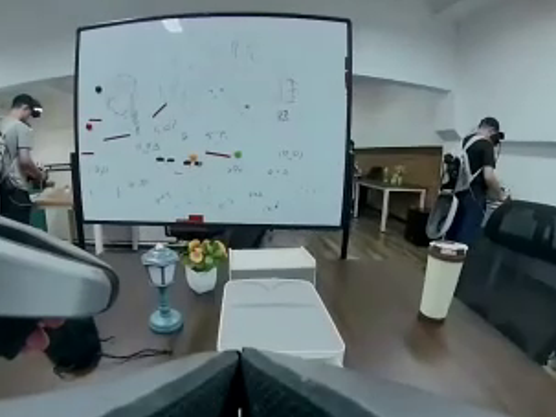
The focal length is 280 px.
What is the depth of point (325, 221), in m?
1.141
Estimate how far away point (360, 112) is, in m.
3.668
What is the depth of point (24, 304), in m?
0.105
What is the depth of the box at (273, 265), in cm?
78.3
